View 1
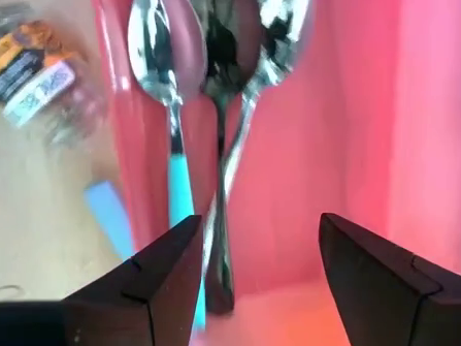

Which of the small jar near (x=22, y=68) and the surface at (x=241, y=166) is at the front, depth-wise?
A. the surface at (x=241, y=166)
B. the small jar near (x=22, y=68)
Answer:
B. the small jar near (x=22, y=68)
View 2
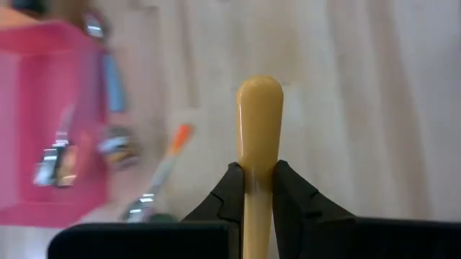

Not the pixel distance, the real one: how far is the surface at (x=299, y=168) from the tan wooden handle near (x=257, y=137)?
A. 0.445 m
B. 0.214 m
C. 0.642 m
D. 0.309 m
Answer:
B. 0.214 m
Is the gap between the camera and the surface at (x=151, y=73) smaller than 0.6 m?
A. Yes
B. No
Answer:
A. Yes
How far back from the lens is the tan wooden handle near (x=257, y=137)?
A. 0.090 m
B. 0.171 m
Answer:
A. 0.090 m
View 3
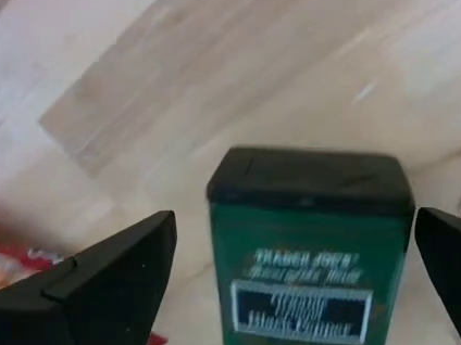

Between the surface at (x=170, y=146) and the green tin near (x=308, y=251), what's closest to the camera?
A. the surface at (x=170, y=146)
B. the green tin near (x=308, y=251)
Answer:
B. the green tin near (x=308, y=251)
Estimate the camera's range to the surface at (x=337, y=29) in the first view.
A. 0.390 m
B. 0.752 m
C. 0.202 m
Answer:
C. 0.202 m
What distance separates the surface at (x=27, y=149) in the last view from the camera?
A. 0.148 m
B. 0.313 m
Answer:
A. 0.148 m
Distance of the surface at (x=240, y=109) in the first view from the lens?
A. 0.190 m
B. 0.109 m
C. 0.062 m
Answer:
A. 0.190 m
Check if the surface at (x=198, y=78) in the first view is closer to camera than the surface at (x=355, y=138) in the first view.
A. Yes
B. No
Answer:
A. Yes
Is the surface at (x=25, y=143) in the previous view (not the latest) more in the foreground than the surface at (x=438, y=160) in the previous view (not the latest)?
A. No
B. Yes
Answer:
A. No
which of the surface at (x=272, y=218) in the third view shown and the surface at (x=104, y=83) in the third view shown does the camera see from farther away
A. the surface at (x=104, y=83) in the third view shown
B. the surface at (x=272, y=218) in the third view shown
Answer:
A. the surface at (x=104, y=83) in the third view shown
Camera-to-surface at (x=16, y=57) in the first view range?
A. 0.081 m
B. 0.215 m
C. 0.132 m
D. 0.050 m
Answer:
C. 0.132 m
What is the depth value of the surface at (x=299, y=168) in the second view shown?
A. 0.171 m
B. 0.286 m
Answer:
B. 0.286 m
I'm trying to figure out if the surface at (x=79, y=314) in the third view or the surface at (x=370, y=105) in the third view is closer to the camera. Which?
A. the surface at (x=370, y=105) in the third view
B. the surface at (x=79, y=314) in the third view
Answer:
B. the surface at (x=79, y=314) in the third view
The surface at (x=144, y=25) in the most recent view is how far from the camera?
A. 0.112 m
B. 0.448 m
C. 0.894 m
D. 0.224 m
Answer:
A. 0.112 m
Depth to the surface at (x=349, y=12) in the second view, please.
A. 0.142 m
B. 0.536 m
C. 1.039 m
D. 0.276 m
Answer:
D. 0.276 m
